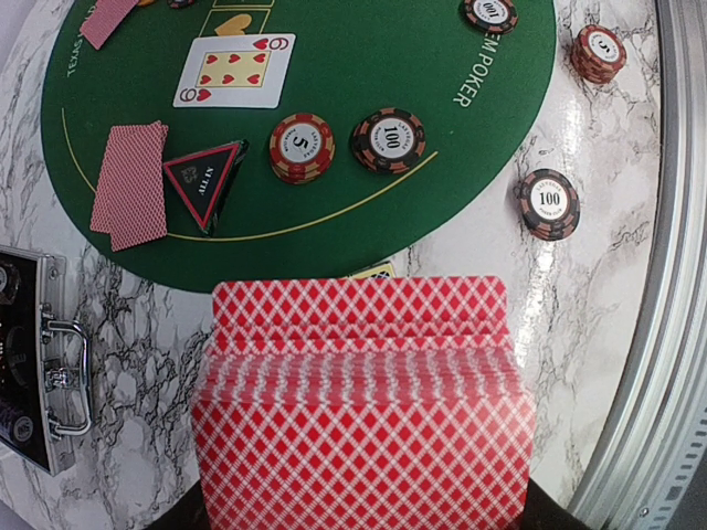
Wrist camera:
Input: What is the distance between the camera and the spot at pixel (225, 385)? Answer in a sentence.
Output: I'd estimate 6.2 cm.
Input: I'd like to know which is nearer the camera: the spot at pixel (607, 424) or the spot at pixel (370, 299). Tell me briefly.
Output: the spot at pixel (370, 299)
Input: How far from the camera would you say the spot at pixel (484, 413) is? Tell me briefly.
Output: Looks like 5.7 cm.
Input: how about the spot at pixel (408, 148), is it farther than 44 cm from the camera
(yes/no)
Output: No
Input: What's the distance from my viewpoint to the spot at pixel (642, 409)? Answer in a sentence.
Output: It's 21.6 cm away.
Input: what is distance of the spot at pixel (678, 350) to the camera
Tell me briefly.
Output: Estimated at 21.2 cm.
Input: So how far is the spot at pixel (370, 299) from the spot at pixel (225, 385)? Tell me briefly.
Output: ~3.3 cm
